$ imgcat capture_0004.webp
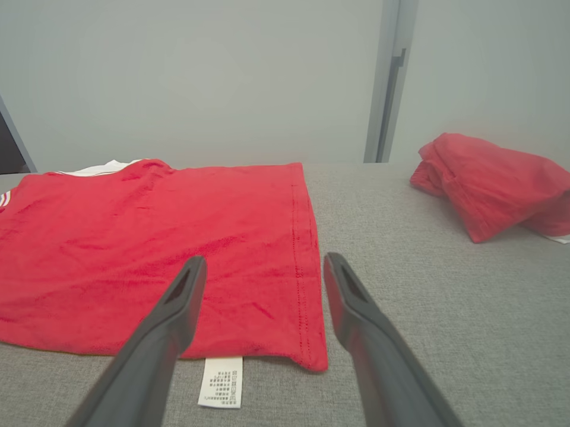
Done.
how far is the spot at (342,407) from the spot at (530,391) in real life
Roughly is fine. Around 4 inches.
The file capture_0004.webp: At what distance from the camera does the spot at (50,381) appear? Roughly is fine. Around 7 inches.
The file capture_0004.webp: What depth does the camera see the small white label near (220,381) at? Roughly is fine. Around 7 inches.
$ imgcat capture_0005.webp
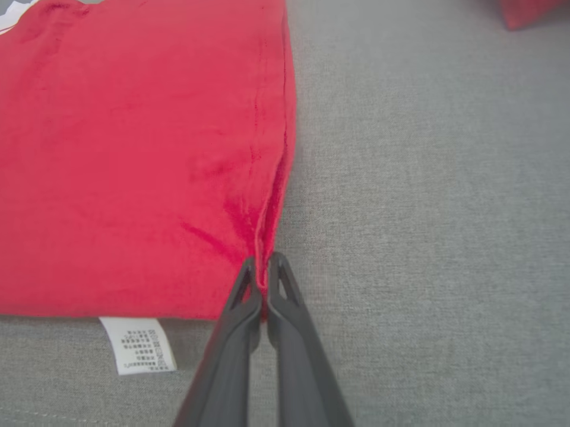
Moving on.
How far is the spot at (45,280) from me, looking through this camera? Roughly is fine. Around 6 inches.
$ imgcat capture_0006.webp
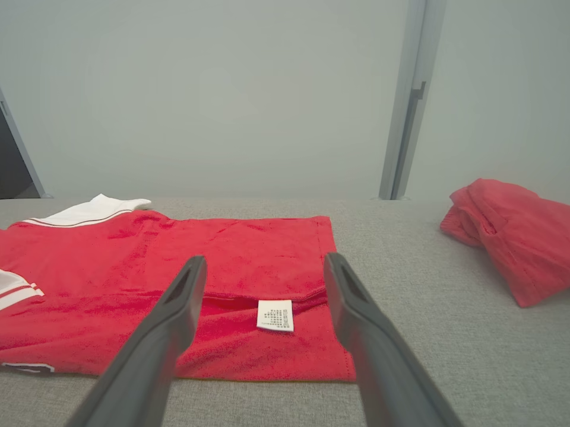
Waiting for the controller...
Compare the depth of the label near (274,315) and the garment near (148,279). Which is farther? The garment.
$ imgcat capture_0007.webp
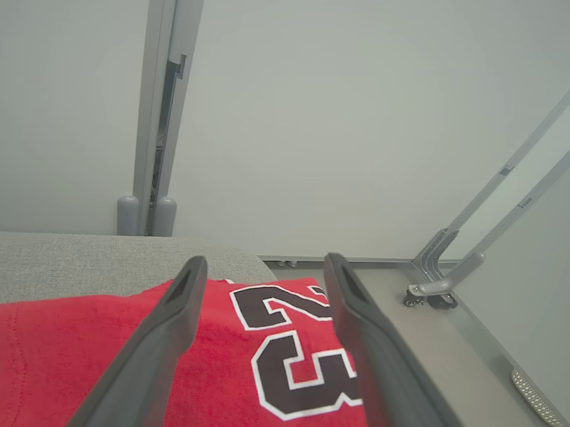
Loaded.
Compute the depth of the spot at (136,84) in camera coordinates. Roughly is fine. Around 18 inches.
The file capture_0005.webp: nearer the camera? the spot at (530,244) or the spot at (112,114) The spot at (530,244).
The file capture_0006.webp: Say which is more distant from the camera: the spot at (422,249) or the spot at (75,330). The spot at (422,249).
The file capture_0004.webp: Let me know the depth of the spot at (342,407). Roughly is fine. Around 7 inches.
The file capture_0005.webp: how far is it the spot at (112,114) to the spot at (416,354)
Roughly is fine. Around 9 inches.
